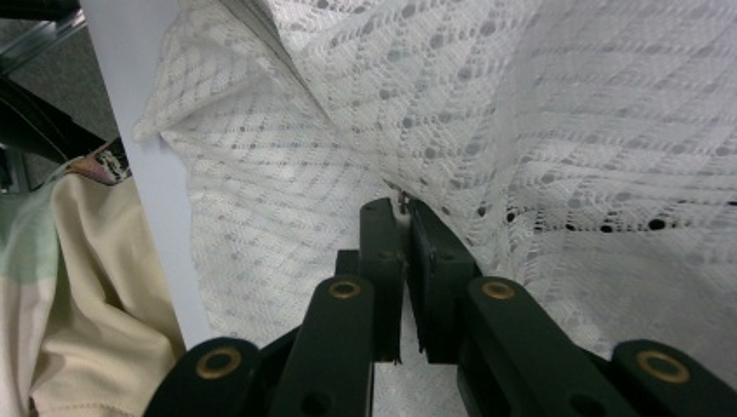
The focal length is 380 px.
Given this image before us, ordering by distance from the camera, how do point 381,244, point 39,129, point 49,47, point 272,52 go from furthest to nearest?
point 49,47 → point 39,129 → point 272,52 → point 381,244

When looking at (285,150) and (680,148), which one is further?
(285,150)

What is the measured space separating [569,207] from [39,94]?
1.554 metres

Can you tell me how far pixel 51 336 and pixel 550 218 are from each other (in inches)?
8.75

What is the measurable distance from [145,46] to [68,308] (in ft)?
0.451

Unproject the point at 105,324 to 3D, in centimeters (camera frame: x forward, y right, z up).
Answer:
(18.6, -13.1, -5.8)

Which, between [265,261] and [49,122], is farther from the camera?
[49,122]

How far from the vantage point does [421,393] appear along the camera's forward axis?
4.13 inches

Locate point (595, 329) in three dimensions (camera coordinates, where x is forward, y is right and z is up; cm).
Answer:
(9.1, 5.5, -2.9)

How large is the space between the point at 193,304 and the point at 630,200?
0.132m

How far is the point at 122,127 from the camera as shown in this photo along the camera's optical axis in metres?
0.150

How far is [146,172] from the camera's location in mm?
143

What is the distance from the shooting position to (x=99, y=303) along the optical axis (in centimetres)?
18.8

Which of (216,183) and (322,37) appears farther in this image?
(216,183)

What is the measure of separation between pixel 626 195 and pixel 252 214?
108 millimetres

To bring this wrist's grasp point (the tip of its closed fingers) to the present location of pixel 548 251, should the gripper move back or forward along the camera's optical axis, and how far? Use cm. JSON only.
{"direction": "back", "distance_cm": 1.9}

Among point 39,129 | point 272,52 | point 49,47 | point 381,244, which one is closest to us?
point 381,244

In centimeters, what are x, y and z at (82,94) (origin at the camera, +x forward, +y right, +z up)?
(111.9, -85.2, 33.9)

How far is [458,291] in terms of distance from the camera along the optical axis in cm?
6.6

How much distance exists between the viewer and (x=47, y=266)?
193 millimetres

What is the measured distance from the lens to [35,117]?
314mm

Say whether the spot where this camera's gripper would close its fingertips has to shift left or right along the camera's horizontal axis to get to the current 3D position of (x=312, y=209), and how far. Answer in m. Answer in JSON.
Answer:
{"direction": "left", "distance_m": 0.027}

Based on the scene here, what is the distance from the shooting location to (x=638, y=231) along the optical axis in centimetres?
8.7

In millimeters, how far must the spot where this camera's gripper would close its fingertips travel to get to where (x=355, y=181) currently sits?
19

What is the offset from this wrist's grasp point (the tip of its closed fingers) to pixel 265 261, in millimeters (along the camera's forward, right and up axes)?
(13, -43, -11)

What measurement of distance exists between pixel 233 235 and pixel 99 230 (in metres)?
0.111

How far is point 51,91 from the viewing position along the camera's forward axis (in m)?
1.155
